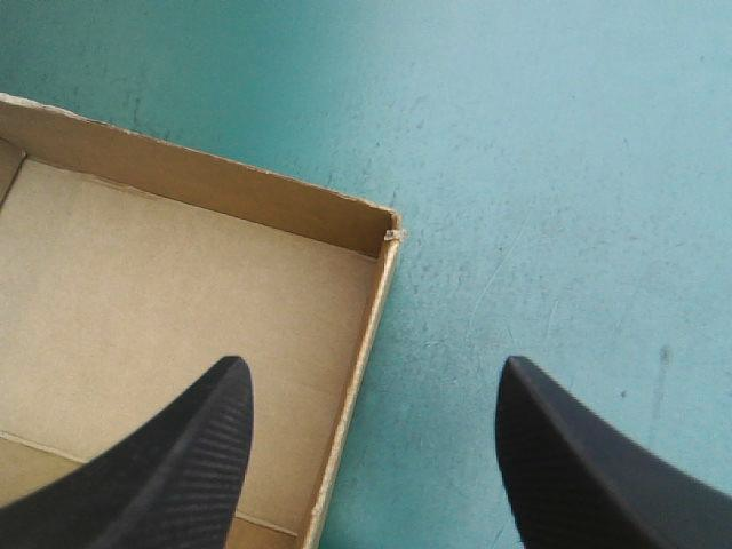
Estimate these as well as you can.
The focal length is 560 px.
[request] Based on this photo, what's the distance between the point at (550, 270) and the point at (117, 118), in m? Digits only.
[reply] 0.313
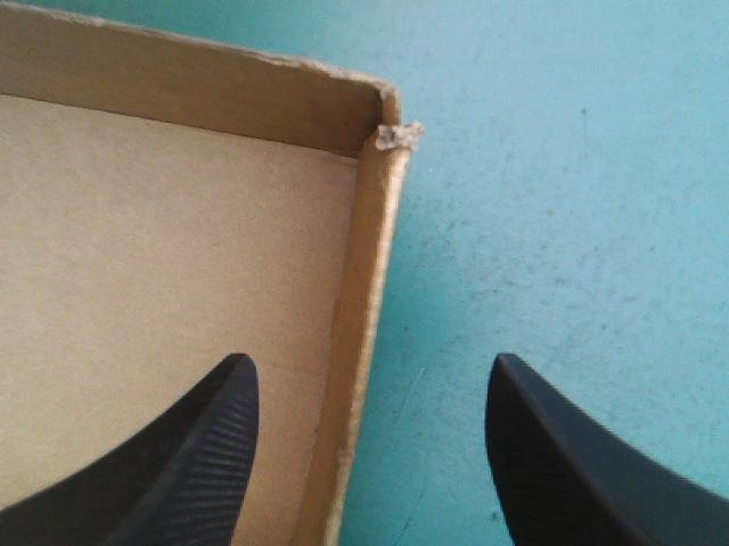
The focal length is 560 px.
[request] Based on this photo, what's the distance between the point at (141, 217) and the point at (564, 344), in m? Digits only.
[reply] 0.183
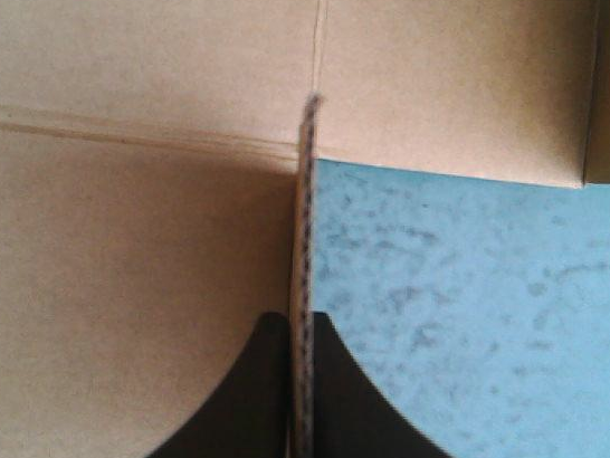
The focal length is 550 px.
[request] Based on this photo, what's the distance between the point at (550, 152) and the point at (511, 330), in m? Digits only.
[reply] 0.061
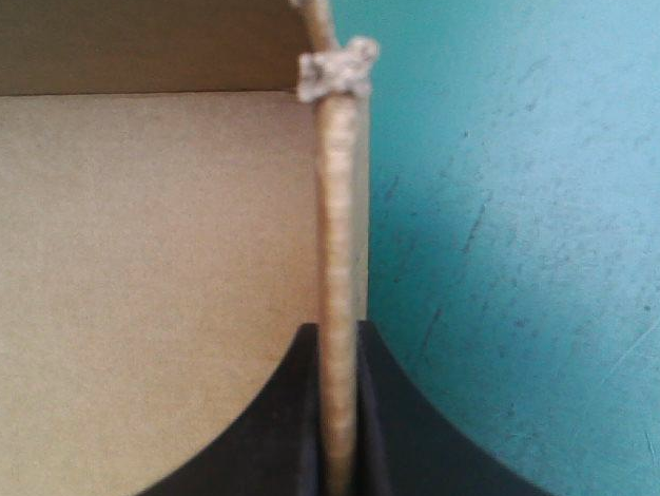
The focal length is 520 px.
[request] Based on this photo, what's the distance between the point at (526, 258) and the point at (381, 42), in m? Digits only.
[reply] 0.138
